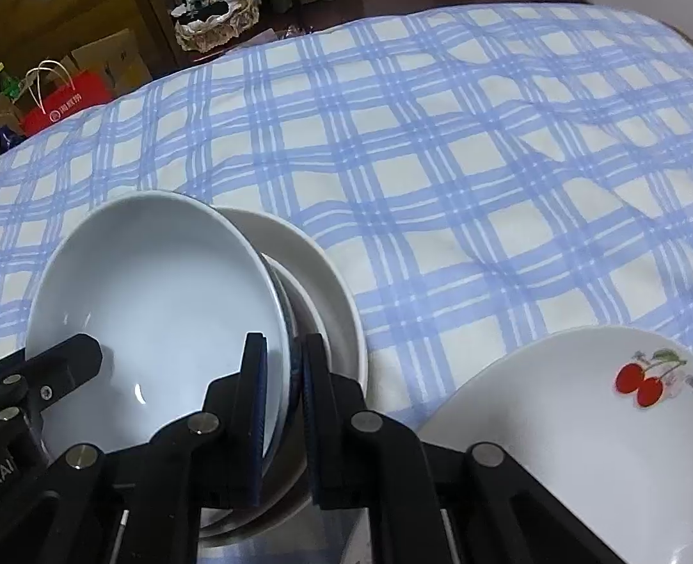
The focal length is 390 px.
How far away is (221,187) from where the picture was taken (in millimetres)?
236

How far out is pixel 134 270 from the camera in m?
0.144

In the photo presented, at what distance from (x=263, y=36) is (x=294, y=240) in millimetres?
1053

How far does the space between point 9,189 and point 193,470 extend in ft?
1.289

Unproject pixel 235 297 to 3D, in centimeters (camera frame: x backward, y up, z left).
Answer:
(-14.3, -0.6, 4.1)

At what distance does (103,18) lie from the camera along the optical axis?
2.878ft

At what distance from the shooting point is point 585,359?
0.140m

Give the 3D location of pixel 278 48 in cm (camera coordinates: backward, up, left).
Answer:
(-31.1, 21.1, 5.6)

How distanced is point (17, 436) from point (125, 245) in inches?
3.47

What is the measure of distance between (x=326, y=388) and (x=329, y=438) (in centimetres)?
1.8

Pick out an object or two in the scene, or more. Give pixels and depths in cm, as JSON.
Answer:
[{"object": "cream bowl", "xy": [322, 281], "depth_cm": 14.9}, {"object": "plaid cloth", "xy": [476, 153], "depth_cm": 22.9}, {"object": "pale blue-white bowl", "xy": [156, 294], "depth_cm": 14.9}, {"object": "white cherry-print plate", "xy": [591, 435], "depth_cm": 14.1}]

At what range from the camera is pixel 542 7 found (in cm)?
30.5

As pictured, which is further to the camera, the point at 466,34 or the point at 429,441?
the point at 466,34

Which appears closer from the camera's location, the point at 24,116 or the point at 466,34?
the point at 466,34

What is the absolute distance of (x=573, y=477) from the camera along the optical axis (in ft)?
0.449

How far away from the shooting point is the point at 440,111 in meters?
0.250

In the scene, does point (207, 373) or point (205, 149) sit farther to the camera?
point (205, 149)

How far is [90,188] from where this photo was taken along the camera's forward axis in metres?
0.271
